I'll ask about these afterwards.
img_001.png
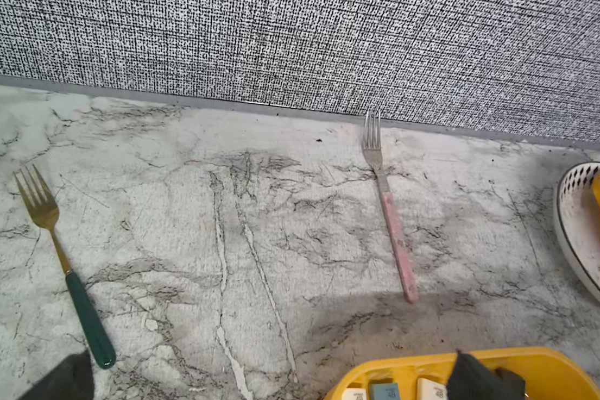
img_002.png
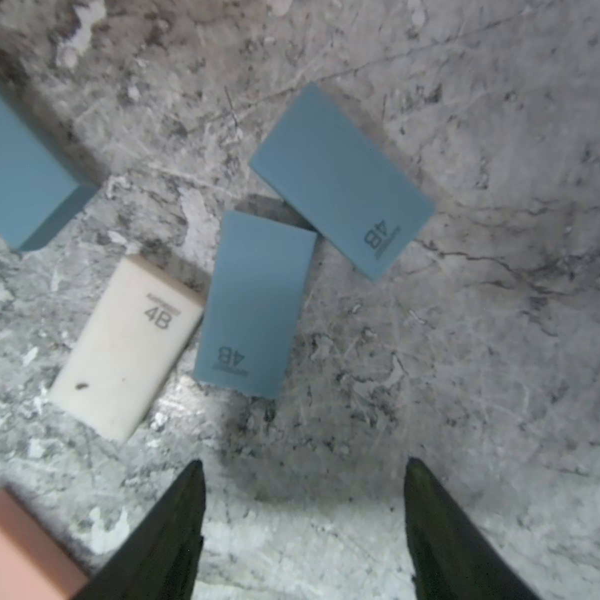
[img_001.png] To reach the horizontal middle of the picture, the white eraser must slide left.
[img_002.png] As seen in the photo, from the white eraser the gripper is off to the right.
